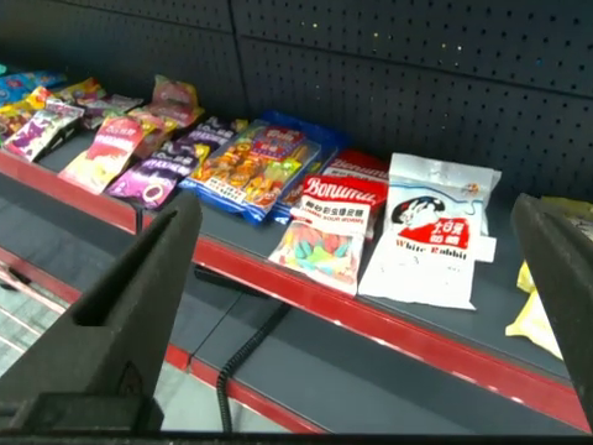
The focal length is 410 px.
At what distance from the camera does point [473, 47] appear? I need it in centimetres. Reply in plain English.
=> The camera is 52.5 centimeters from point [473, 47].
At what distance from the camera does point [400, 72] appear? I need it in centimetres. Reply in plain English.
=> The camera is 60.0 centimeters from point [400, 72].
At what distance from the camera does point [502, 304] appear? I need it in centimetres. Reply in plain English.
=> The camera is 48.3 centimeters from point [502, 304].
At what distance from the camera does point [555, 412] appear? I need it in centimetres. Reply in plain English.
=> The camera is 43.0 centimeters from point [555, 412].
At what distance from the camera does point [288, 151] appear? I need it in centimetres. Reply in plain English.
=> The camera is 68.0 centimeters from point [288, 151].
